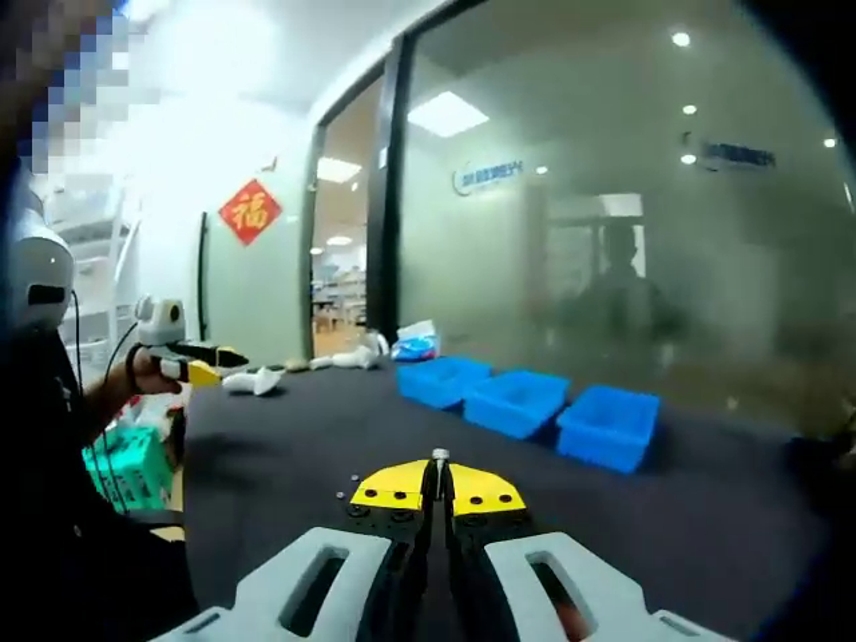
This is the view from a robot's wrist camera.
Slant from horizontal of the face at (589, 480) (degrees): 0
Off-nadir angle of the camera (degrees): 84
